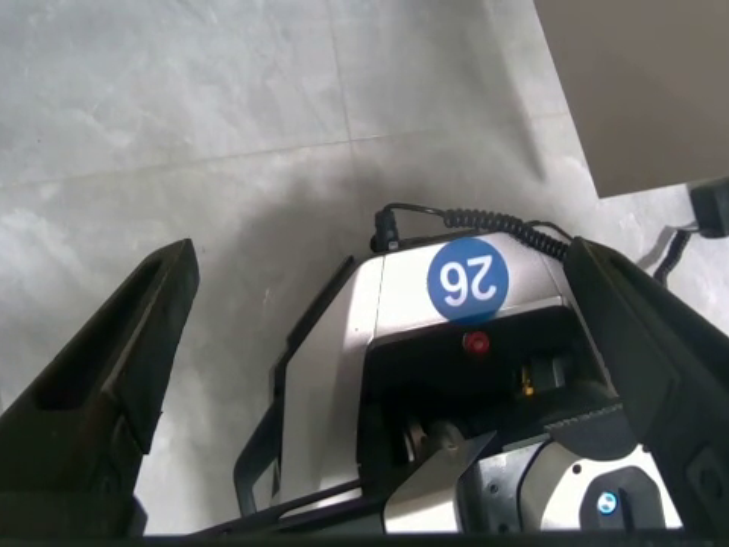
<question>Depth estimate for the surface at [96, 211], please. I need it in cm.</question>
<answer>~70.9 centimetres</answer>
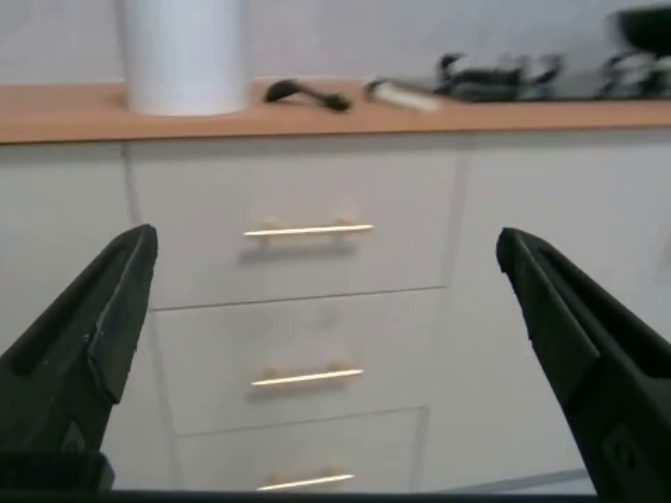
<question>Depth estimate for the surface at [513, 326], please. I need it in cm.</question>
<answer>~75.4 centimetres</answer>
